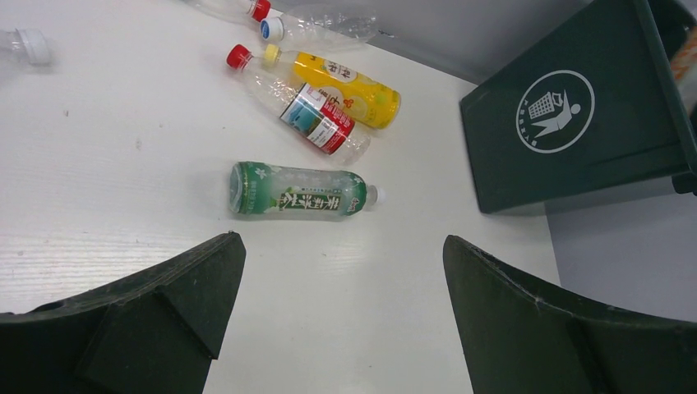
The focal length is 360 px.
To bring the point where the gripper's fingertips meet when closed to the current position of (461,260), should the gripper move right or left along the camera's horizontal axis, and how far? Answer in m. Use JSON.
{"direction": "right", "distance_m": 0.042}

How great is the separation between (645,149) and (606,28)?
0.613ft

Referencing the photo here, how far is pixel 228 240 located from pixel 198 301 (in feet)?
0.10

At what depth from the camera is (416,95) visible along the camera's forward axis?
0.70 metres

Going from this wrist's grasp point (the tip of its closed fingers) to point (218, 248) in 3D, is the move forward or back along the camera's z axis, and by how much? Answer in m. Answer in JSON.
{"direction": "back", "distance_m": 0.028}

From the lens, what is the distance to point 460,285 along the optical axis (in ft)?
0.41

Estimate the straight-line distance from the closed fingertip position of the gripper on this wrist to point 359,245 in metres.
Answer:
0.40

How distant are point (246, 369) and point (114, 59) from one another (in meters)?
0.40

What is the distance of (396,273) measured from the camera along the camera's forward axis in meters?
0.57

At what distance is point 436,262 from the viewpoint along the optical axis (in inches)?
24.28

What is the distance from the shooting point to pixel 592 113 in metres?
0.52

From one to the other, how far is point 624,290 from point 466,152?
1.435ft

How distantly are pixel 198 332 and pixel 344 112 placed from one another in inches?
19.22

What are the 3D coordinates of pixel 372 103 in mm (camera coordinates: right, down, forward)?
(30, -151, 547)

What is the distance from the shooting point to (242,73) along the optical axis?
0.49 m

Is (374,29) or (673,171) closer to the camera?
(673,171)

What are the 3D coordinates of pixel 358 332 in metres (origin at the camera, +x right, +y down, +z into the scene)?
(0.008, 0.186, 0.505)

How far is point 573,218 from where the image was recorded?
82.2 cm

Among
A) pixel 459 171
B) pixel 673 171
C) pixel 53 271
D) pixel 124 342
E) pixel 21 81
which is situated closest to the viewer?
pixel 124 342

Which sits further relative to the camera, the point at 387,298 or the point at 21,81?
the point at 387,298

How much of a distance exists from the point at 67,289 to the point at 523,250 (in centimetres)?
76.8

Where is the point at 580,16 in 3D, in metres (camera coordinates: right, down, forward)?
(0.349, -0.284, 0.542)

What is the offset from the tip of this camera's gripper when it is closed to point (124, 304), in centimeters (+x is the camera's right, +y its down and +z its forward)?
(-4.3, 0.5, -7.5)

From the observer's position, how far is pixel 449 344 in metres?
0.59

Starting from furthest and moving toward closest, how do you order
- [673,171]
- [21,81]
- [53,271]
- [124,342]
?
1. [673,171]
2. [21,81]
3. [53,271]
4. [124,342]

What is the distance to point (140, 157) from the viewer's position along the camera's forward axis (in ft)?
1.36

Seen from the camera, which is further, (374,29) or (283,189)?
(374,29)
